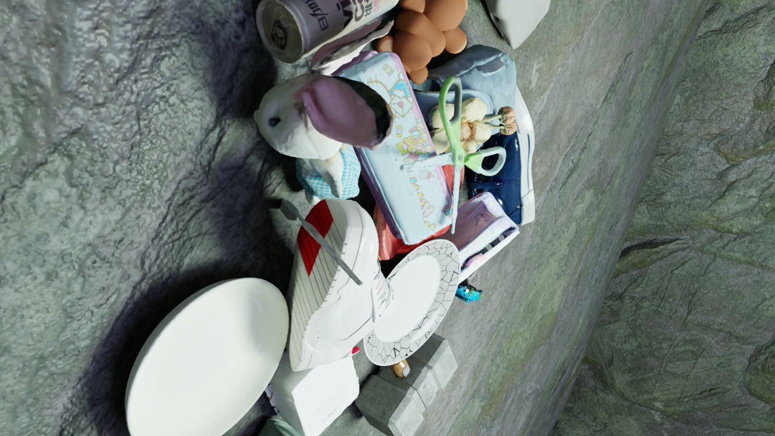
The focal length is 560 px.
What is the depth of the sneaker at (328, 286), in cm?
56.7
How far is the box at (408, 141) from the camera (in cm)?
59.0
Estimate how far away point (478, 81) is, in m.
0.626
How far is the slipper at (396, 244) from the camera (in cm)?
73.3
